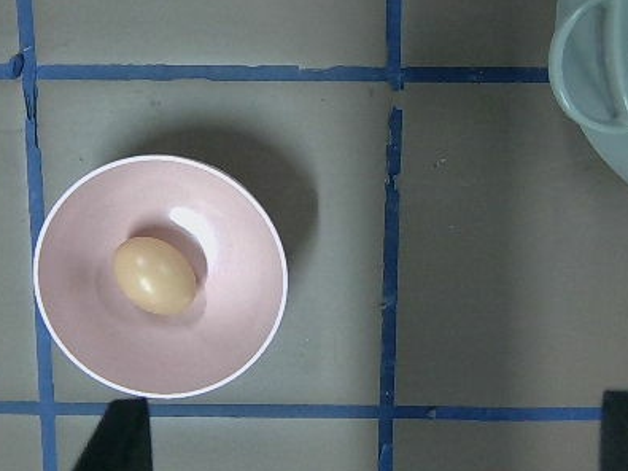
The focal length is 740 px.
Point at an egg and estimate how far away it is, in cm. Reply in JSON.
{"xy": [155, 274], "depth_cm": 47.8}
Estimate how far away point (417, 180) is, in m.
0.490
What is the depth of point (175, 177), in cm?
46.9
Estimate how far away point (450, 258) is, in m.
0.499
